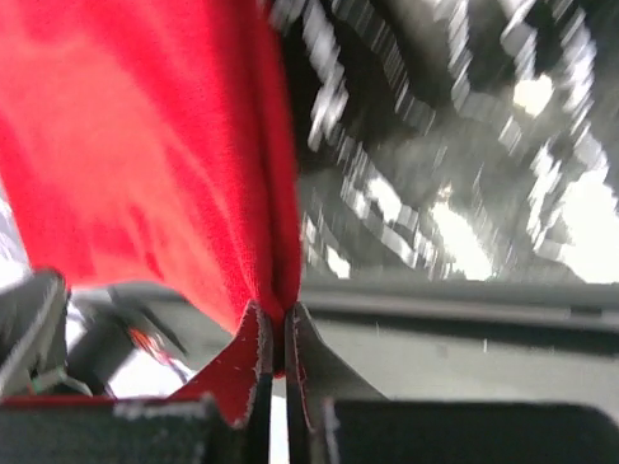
far object the cloth near (129, 103) vs the point at (257, 27) ... cloth near (129, 103)
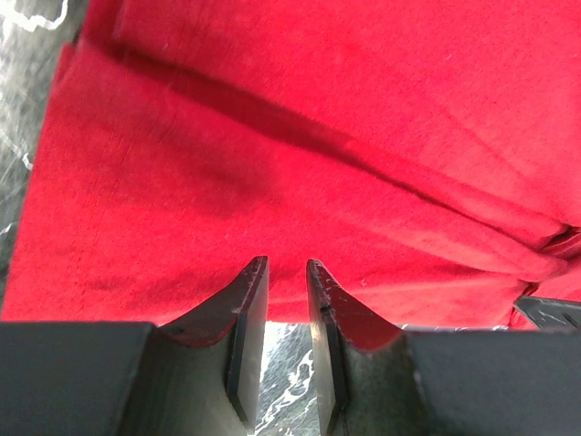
far object the red t-shirt near (272, 135) vs the point at (512, 279) ... point at (512, 279)
